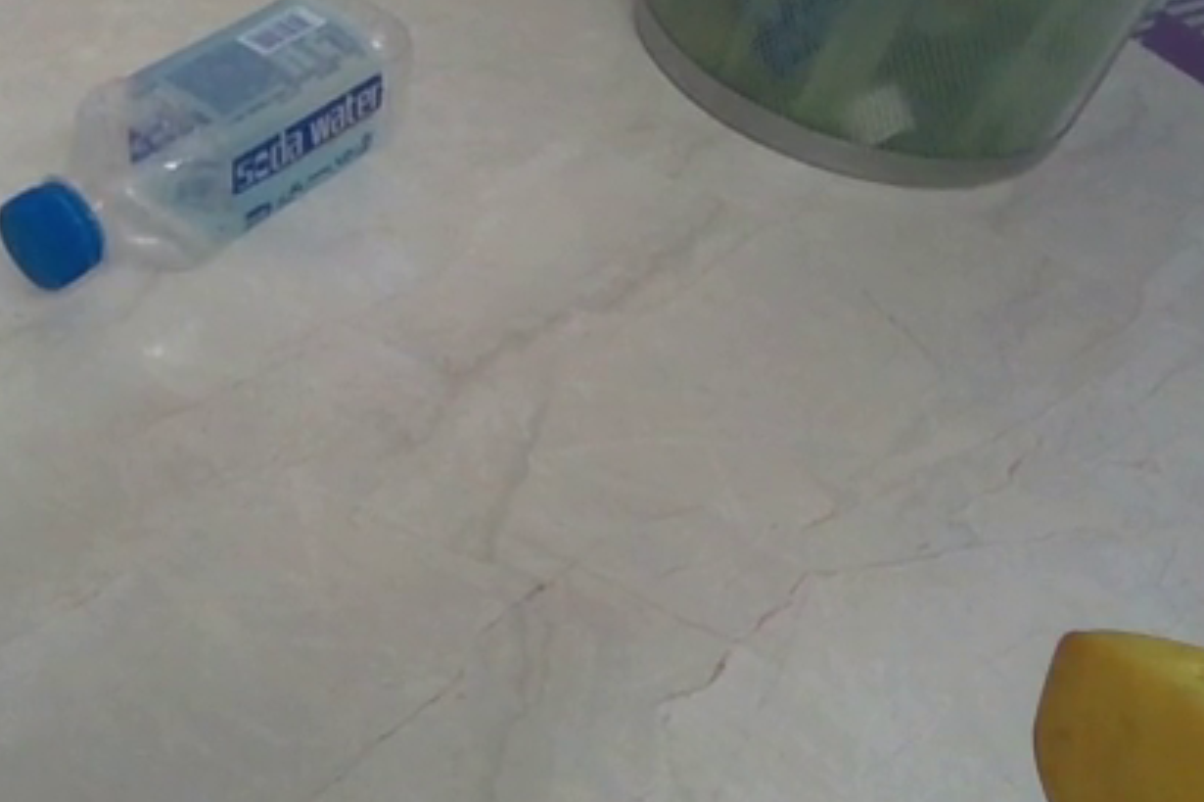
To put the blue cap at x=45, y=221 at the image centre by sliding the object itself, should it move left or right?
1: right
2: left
1
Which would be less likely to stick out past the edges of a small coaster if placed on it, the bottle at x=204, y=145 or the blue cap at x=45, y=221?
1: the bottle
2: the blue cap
2
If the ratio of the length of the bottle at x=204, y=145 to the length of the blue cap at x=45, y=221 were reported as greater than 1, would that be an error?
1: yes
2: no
2
